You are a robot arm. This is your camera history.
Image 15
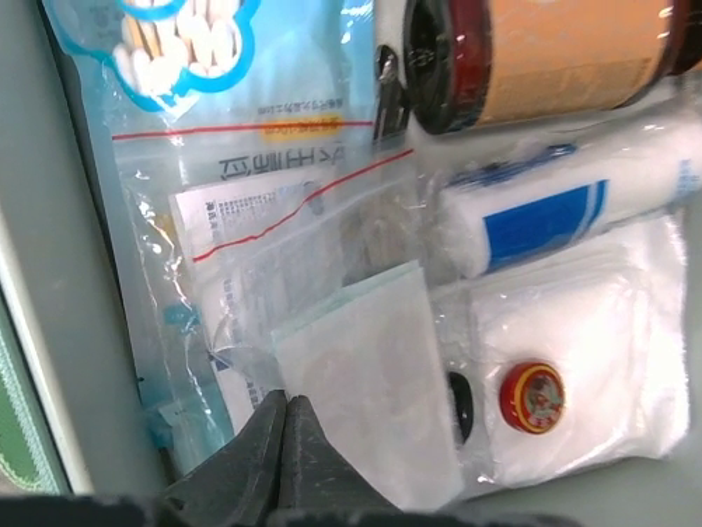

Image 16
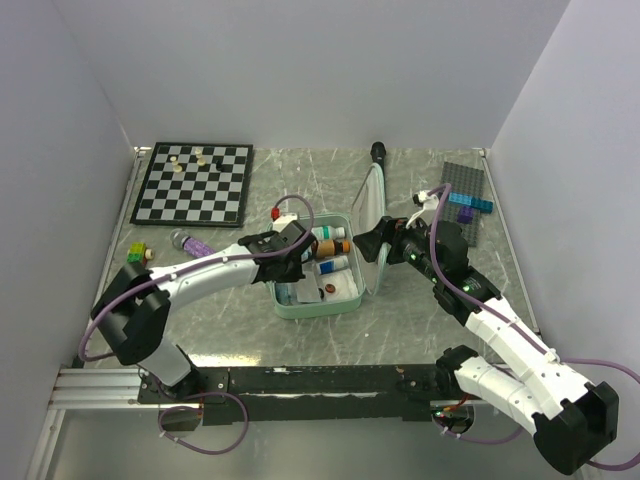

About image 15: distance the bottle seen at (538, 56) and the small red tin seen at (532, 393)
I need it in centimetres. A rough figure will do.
11 centimeters
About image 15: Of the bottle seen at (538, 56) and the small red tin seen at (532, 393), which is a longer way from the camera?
the small red tin
